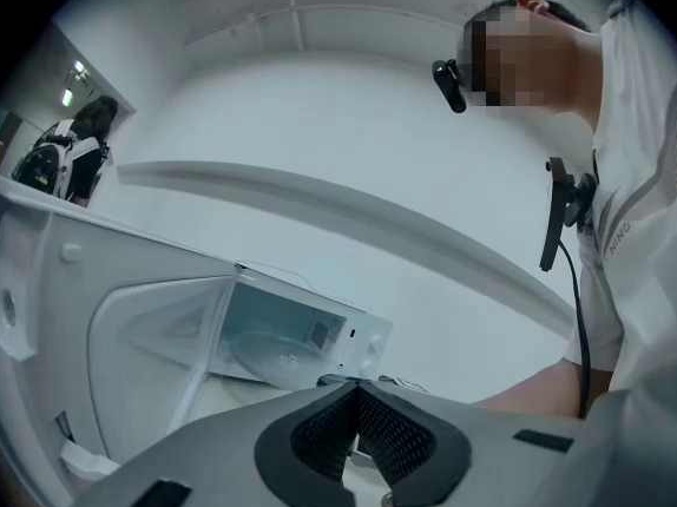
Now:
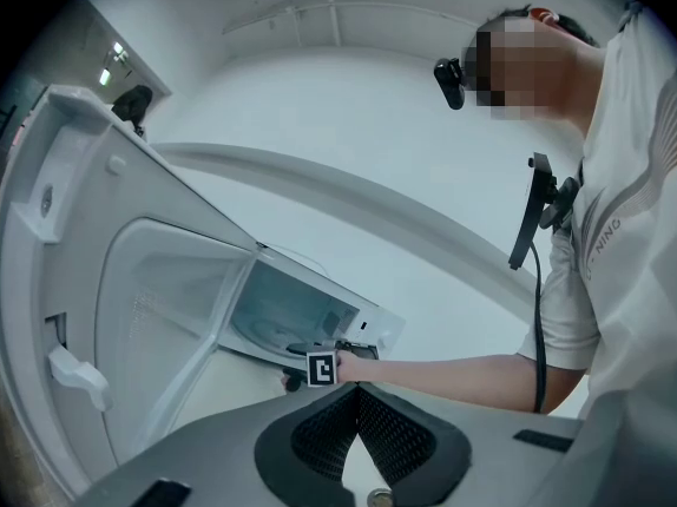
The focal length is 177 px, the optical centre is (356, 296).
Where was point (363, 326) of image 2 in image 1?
[352, 333]
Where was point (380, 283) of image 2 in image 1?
[364, 288]
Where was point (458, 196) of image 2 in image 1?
[432, 194]
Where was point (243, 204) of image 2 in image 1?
[218, 221]
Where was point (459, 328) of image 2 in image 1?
[446, 323]
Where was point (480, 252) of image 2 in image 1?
[459, 247]
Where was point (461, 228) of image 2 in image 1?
[438, 225]
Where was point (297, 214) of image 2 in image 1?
[274, 226]
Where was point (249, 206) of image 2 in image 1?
[224, 223]
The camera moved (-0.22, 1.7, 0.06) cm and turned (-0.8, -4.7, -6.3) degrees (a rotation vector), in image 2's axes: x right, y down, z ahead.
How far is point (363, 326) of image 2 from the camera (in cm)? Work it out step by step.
Match in image 1: (352, 333)
Lens distortion: small
Corrected for the turn = (352, 333) rotated by (0.8, 4.7, 6.3) degrees = (363, 331)
Parallax in y = 331 - 326 = 5 px, too small to triangulate
Estimated depth ~ 48.3 cm
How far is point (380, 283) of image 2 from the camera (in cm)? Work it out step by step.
Match in image 1: (364, 288)
Lens distortion: small
Corrected for the turn = (364, 288) rotated by (0.8, 4.7, 6.3) degrees = (380, 287)
Parallax in y = 287 - 283 = 4 px, too small to triangulate
Estimated depth ~ 81.2 cm
